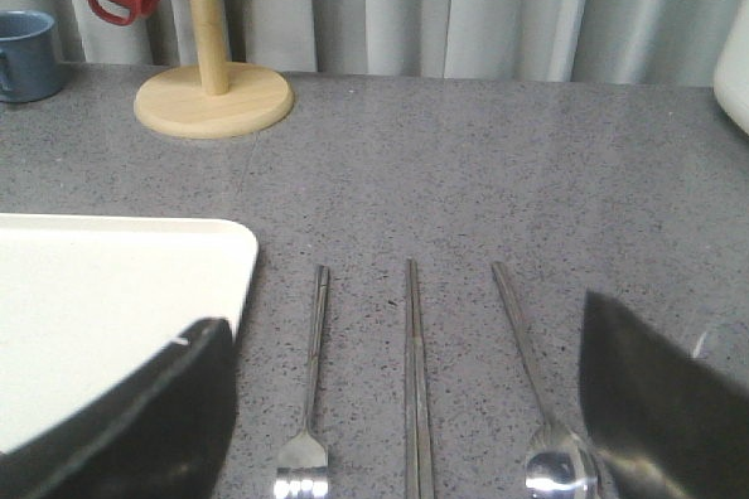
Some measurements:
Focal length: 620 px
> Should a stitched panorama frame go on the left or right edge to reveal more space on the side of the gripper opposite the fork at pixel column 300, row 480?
Right.
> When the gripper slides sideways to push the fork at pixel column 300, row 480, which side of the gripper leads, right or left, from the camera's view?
Left.
